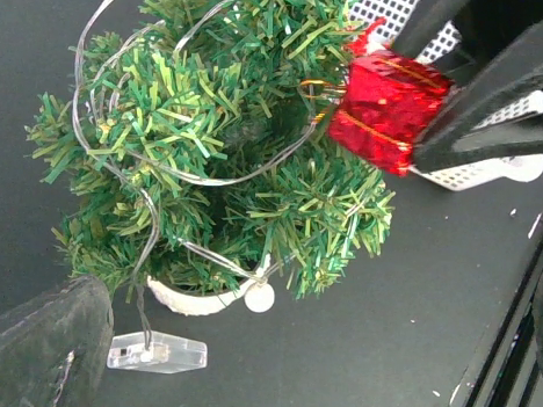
<question>Sweeping right in the camera image, does the gripper travel toward or away from the foliage at (208, 111)?</question>
<answer>away from</answer>
<question>Suppose the red foil gift ornament at (396, 94) gets packed so it sits right over the foliage at (208, 111). In the photo, does the red foil gift ornament at (396, 94) move left or right?</question>
<answer>left</answer>
